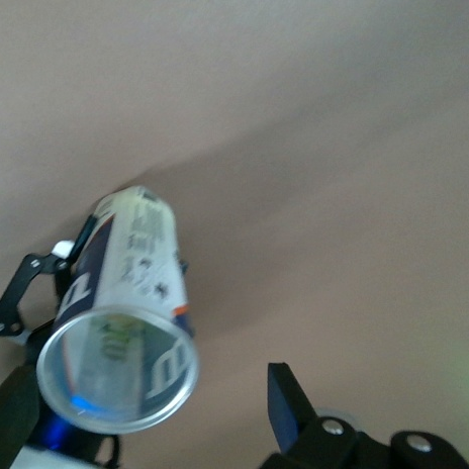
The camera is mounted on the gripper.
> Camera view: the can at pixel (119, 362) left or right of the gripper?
Left.
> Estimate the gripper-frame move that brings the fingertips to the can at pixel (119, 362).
Left 2.4 cm / down 2.8 cm / forward 6.6 cm.
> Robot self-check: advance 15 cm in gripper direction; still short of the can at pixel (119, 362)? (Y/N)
N.
